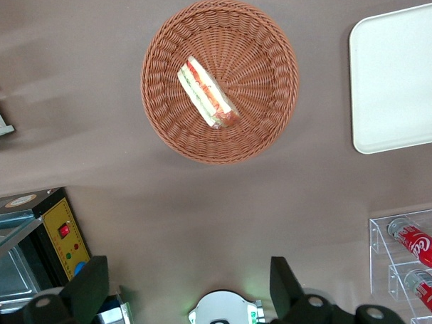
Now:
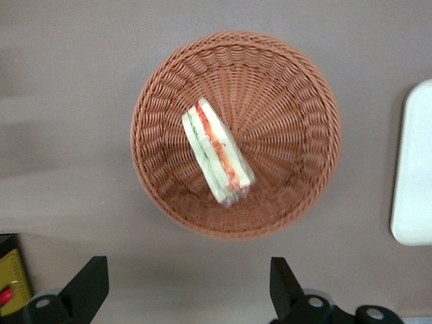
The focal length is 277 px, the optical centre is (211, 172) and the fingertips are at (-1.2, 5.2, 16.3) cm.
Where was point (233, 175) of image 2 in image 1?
[218, 106]
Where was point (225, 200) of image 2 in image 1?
[214, 124]
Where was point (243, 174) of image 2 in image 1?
[225, 104]
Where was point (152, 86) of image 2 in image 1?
[152, 51]
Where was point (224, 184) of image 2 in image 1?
[213, 113]
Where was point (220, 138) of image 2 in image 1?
[207, 82]
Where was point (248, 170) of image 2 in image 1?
[230, 104]
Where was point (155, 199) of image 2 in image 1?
[166, 139]
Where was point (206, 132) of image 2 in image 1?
[196, 80]
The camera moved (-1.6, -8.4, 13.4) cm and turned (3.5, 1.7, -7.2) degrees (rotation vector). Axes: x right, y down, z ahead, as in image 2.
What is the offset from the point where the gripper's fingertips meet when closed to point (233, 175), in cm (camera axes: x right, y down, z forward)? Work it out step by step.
Match in image 1: (218, 106)
Lens distortion: small
Without the rotation = (218, 106) rotated by (-3.5, -1.7, 7.2) degrees = (217, 125)
Parallax in y = 125 - 175 = -50 px
Pixels from centre = 125 - 172 = -47 px
Depth = (focal length * move down - pixels from centre * move ahead) / parallax = (277 * (-8.4) - (-47) * 13.4) / (-50) = (-2326.8 - (-629.8)) / (-50) = -1697 / (-50) = 33.9 cm
Right of the camera = (x - centre x) * depth / focal length = (233 - 211) * 33.9 / 277 = 2.7 cm
Down from the camera = (y - centre y) * depth / focal length = (175 - 172) * 33.9 / 277 = 0.4 cm
Offset = (right, down, depth) - fingertips = (2.7, 0.4, 33.9) - (-1.2, 5.2, 16.3) = (3.9, -4.8, 17.6) cm
Would closing now pinch that exact spot? no
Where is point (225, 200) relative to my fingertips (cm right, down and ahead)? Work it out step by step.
Match in image 1: (214, 124)
Lens distortion: small
Without the rotation = (214, 124) rotated by (-3.5, -1.7, 7.2) degrees = (211, 141)
Parallax in y = 141 - 200 = -59 px
Pixels from centre = 141 - 172 = -31 px
Depth = (focal length * move down - pixels from centre * move ahead) / parallax = (277 * (-8.4) - (-31) * 13.4) / (-59) = (-2326.8 - (-415.4)) / (-59) = -1911.4 / (-59) = 32.4 cm
Right of the camera = (x - centre x) * depth / focal length = (225 - 211) * 32.4 / 277 = 1.6 cm
Down from the camera = (y - centre y) * depth / focal length = (200 - 172) * 32.4 / 277 = 3.3 cm
Offset = (right, down, depth) - fingertips = (1.6, 3.3, 32.4) - (-1.2, 5.2, 16.3) = (2.8, -1.9, 16.1) cm
Would closing now pinch that exact spot? no
